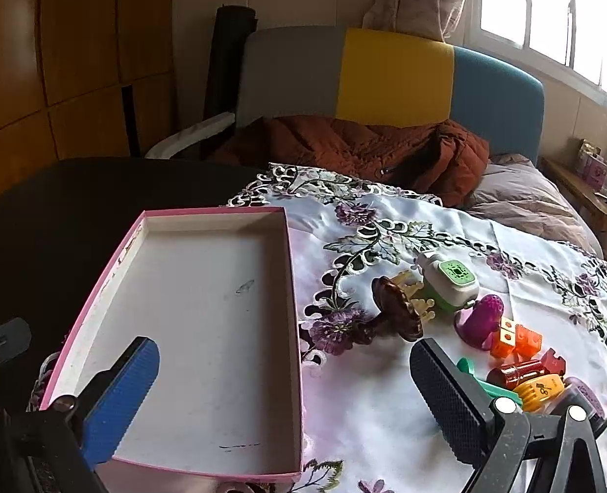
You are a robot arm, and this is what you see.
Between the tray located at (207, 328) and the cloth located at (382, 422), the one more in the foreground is the cloth.
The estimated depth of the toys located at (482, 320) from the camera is 9.7 inches.
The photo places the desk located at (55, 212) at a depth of 15.5 inches.
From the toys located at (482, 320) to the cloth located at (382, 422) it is 5.5 inches.
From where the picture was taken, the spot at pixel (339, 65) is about 33.6 inches away.
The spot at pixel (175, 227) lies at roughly 13.9 inches from the camera.
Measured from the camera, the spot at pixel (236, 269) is 12.1 inches away.
